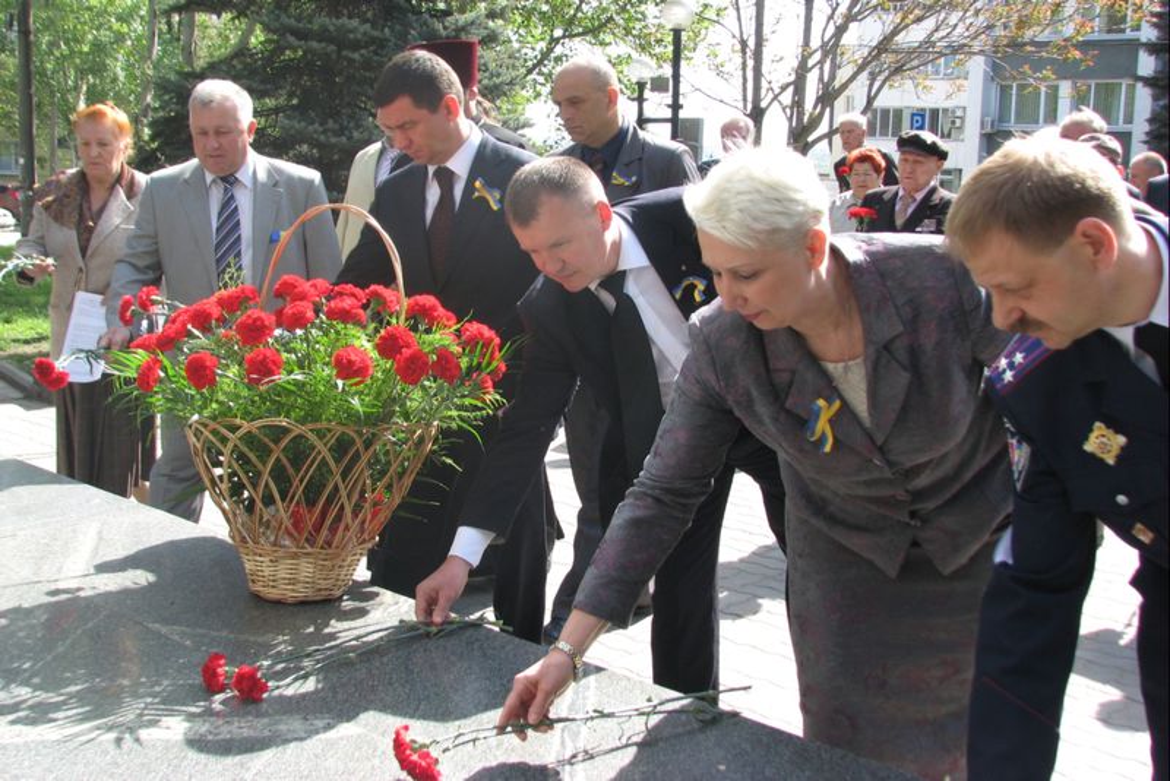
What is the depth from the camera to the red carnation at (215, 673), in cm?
187.1
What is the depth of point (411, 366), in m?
2.02
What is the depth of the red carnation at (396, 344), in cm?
205.3
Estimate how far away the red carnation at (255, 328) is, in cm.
207.0
